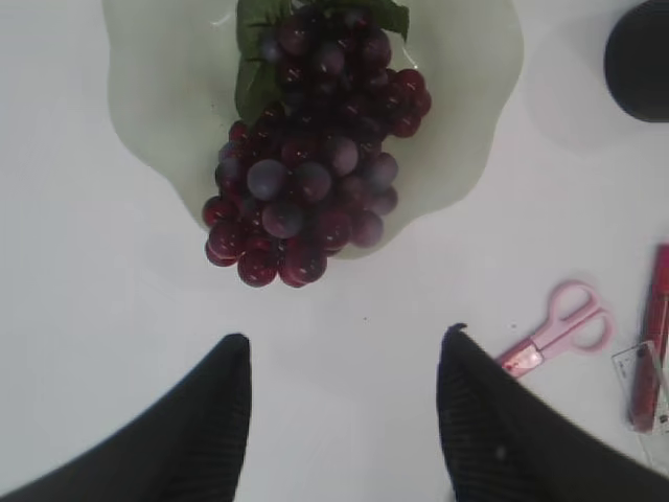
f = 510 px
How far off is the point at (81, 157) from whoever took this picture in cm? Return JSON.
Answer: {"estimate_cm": 31.5}
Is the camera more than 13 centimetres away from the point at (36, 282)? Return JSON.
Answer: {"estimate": true}
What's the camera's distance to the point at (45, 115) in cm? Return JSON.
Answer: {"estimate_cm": 31.1}
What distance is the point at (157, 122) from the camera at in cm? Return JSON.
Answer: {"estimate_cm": 27.5}
